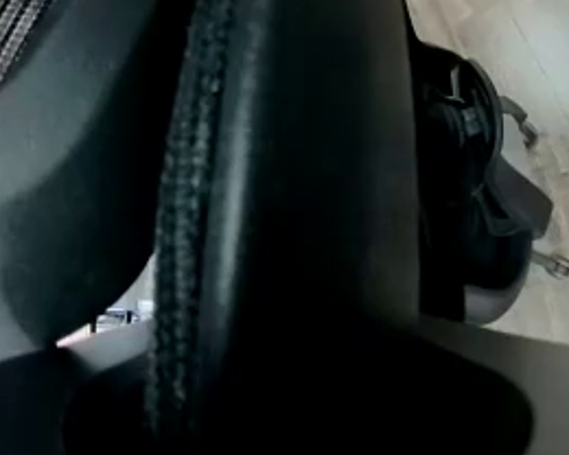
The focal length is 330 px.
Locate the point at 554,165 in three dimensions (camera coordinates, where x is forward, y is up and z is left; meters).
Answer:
(0.734, 0.128, -0.728)

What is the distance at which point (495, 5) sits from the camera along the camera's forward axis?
816mm

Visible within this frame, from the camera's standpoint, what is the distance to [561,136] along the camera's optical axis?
71.7 cm

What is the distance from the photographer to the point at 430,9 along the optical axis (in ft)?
3.268

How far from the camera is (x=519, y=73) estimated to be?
78.7 cm

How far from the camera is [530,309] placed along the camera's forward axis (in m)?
0.777

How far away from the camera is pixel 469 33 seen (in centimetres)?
89.3

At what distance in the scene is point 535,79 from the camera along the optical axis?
2.478ft

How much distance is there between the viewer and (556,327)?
28.48 inches

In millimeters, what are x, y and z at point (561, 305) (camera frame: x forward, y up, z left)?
(719, -237, -694)

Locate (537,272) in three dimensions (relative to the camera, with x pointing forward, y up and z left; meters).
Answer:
(0.769, -0.151, -0.658)

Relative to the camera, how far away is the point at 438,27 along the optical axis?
97.6 centimetres
